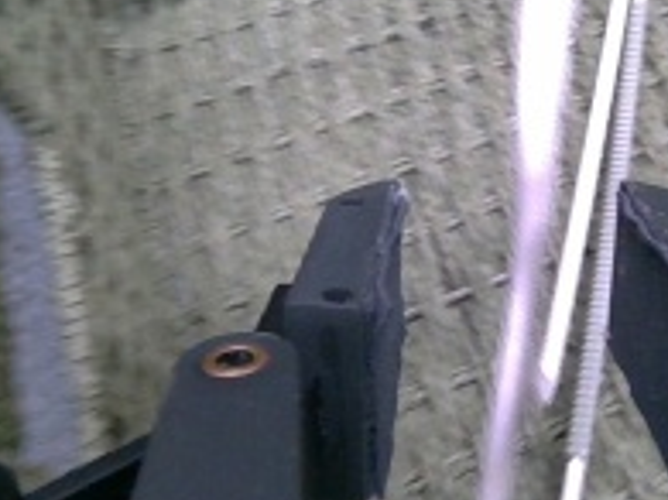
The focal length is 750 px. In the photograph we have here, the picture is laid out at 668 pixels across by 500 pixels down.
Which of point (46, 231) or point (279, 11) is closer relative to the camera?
point (46, 231)

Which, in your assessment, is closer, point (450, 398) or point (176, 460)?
point (176, 460)

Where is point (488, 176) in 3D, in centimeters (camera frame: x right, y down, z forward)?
(4.9, -2.3, 23.0)

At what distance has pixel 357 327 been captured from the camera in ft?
0.260

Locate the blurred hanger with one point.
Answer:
(553, 42)

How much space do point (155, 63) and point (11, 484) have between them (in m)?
0.224

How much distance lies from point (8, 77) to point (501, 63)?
151mm

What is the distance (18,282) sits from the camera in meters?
0.142

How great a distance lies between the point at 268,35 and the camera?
0.881 ft

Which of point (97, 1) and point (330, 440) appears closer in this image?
point (330, 440)

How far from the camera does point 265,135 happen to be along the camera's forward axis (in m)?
0.251

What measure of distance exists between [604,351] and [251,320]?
0.334ft

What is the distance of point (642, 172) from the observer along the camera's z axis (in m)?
0.220

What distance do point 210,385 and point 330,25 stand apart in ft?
0.702

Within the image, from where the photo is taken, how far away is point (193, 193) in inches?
9.68

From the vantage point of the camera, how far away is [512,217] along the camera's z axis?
0.222 m

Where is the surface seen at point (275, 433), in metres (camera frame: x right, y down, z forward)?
(-0.005, 0.016, 0.066)

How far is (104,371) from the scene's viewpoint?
0.156 meters
